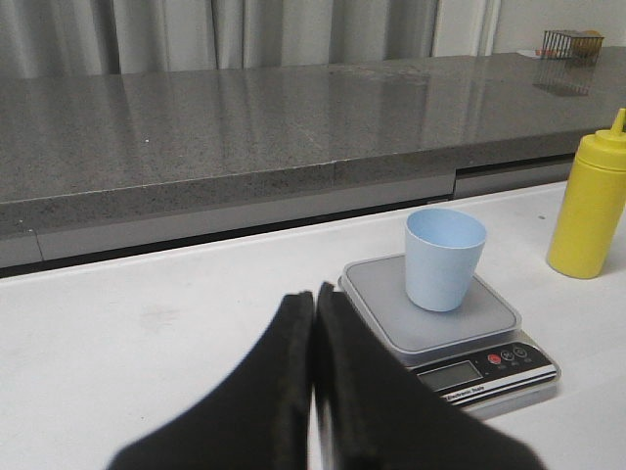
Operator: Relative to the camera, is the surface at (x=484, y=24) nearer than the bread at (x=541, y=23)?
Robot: I can't tell, because I don't see any bread.
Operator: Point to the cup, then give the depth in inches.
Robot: (x=445, y=257), 16.9 inches
